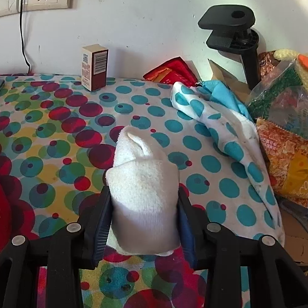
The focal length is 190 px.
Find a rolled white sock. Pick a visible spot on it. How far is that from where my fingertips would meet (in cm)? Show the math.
Where the fingertips would meet: pixel (144, 195), depth ≈ 12.9 cm
Rolled white sock: pixel (144, 190), depth ≈ 9.5 cm
Ahead = object depth − fingertip depth = 9.5 − 12.9 = -3.4 cm
Right of the fingertips ≈ 0.0 cm
Down from the fingertips ≈ -1.3 cm
Total distance = √(ahead² + right² + down²) = √((-3.4)² + 0.0² + (-1.3)²) = 3.6 cm
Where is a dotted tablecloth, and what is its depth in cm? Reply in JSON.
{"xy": [70, 132], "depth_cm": 19.7}
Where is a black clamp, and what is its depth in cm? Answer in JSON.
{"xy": [233, 27], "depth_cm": 18.2}
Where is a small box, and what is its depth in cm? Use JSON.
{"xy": [94, 68], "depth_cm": 23.7}
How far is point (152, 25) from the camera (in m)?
0.25
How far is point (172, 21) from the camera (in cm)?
24.8
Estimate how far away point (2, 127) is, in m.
0.18
